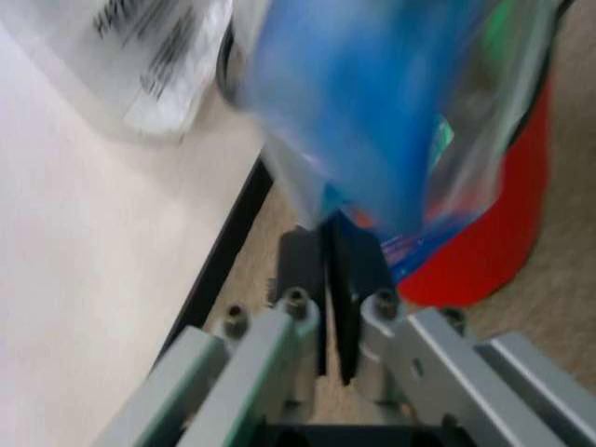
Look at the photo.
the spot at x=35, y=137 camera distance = 0.364m
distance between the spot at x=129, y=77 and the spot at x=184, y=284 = 0.262m
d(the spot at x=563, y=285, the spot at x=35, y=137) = 0.581m
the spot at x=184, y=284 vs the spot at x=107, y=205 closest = the spot at x=107, y=205
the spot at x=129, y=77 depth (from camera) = 0.344m
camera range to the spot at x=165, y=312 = 0.496m
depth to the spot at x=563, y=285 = 0.274m
